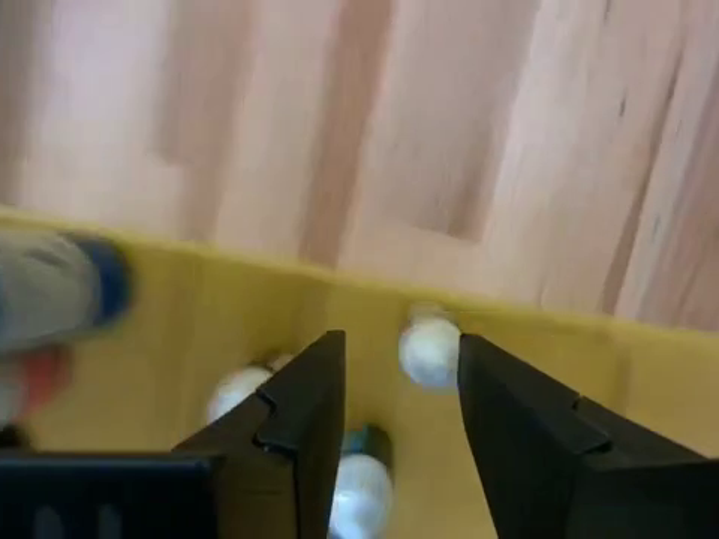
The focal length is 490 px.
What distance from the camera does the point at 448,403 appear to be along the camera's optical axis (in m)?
0.160

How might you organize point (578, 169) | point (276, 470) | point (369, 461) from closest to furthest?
1. point (276, 470)
2. point (369, 461)
3. point (578, 169)

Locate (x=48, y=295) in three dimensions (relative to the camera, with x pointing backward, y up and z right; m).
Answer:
(-0.125, -0.007, -0.080)

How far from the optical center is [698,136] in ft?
0.486

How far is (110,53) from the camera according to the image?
166 millimetres

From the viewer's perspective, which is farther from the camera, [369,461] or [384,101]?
[384,101]

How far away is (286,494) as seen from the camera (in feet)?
0.200

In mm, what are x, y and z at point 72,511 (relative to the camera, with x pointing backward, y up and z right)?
(-36, -18, -21)

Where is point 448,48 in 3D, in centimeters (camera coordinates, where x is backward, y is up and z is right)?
(-15.5, 7.1, 2.9)

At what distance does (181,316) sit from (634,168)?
15.6 centimetres

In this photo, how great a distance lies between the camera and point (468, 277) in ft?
0.518

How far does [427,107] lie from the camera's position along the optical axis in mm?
157

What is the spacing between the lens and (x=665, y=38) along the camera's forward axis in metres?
0.148

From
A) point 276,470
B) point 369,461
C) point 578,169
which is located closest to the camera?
point 276,470

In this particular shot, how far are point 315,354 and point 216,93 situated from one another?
0.361ft

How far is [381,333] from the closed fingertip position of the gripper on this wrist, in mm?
52

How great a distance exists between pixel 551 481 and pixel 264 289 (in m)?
0.119

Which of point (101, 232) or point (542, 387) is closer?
point (542, 387)

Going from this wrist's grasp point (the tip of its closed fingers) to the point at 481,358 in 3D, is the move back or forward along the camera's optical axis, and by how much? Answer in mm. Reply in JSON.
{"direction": "back", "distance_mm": 20}

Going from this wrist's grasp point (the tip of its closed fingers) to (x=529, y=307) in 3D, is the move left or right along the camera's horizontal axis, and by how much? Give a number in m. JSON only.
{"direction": "right", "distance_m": 0.043}

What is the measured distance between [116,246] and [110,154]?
0.106 feet

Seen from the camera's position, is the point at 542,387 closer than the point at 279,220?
Yes

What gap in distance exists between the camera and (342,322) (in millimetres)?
162

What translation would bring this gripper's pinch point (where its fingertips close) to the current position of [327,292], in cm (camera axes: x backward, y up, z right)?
(-5.3, 1.2, -2.2)

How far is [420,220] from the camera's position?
0.521ft

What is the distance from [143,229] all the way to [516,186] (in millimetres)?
126

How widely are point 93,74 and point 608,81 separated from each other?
0.560 feet
